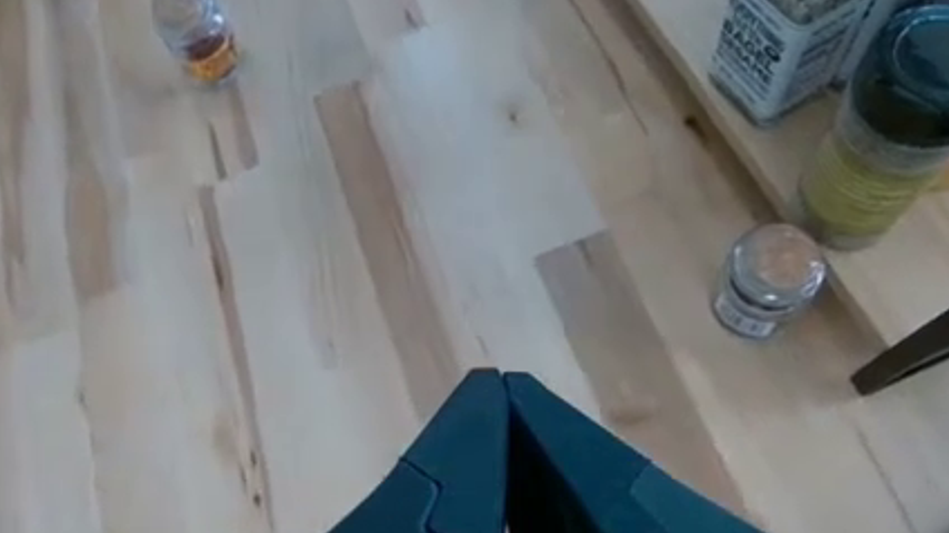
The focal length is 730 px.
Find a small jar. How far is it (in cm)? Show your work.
Pixel: (775, 272)
Opposite edges: (732, 248), (798, 314)
Apparent span = sqrt((798 - 732)^2 + (314 - 248)^2) = 93 px
Real span ≈ 4.0 cm
Distance from the camera = focal length * real span / apparent span = 730 * 4.0 / 93 = 31.4 cm
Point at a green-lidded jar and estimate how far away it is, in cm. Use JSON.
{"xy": [936, 75], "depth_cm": 23.5}
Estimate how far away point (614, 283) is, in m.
0.38
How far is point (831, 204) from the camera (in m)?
0.30
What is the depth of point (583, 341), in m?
0.37
